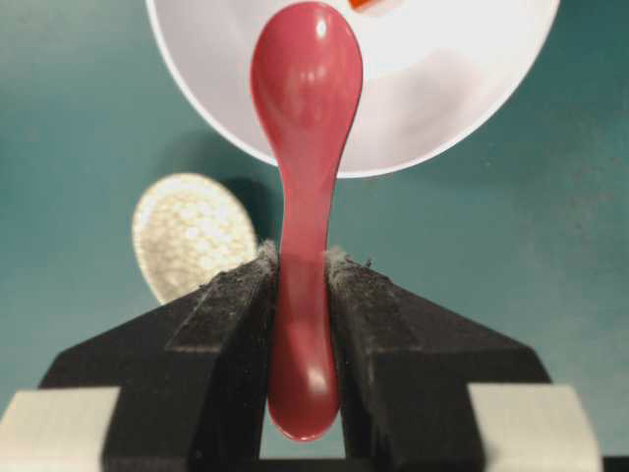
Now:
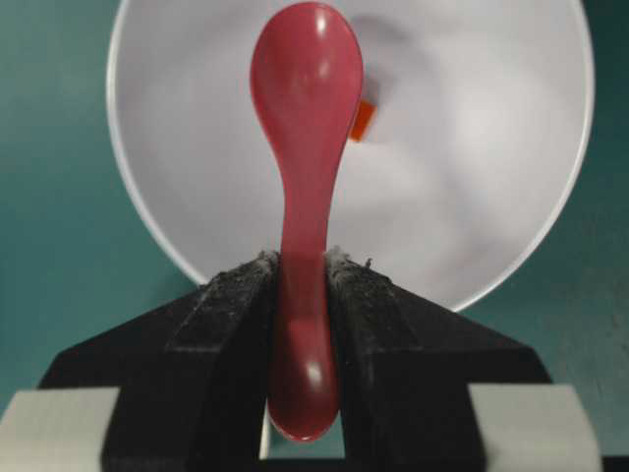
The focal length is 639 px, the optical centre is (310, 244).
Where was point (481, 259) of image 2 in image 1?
[455, 117]
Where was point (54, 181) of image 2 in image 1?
[74, 43]
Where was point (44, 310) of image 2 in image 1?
[56, 165]
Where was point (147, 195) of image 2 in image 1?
[170, 40]
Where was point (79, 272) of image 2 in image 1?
[91, 132]
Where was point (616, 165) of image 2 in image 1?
[581, 60]
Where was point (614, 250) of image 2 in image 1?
[572, 137]
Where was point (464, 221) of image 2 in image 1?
[444, 91]
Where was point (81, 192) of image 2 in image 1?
[98, 55]
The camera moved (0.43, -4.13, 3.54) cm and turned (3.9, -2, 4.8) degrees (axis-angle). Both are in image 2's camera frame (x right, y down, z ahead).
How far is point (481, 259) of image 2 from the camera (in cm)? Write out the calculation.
Match in image 1: (455, 117)
Lens distortion: small
Corrected for the turn = (455, 117) rotated by (-3.9, 2, -4.8) degrees = (467, 148)
Parallax in y = 148 − 259 = -111 px
Pixels from centre = 148 − 244 = -96 px
Depth = (focal length × move down − pixels from centre × move ahead) ÷ parallax = (639 × (-4.13) − (-96) × 3.54) ÷ (-111) = (-2639.07 − (-339.84)) ÷ (-111) = -2299.23 ÷ (-111) = 20.7 cm
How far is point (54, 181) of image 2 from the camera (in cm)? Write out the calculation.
Match in image 1: (74, 43)
Lens distortion: small
Corrected for the turn = (74, 43) rotated by (-3.9, 2, -4.8) degrees = (89, 111)
Parallax in y = 111 − 181 = -70 px
Pixels from centre = 111 − 244 = -133 px
Depth = (focal length × move down − pixels from centre × move ahead) ÷ parallax = (639 × (-4.13) − (-133) × 3.54) ÷ (-70) = (-2639.07 − (-470.82)) ÷ (-70) = -2168.25 ÷ (-70) = 31.0 cm
